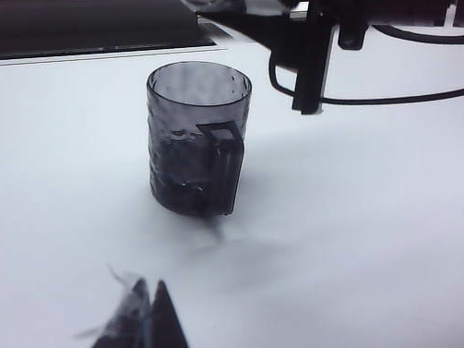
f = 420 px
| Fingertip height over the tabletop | 5.6 inches |
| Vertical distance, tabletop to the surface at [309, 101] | 4.2 inches |
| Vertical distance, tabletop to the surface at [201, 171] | 1.8 inches |
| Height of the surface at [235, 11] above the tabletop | 5.9 inches |
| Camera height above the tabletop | 8.8 inches |
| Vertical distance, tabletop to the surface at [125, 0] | 2.0 inches |
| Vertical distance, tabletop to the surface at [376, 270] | 0.0 inches |
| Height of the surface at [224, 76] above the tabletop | 3.5 inches |
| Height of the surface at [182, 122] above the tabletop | 3.2 inches |
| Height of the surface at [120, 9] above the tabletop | 1.5 inches |
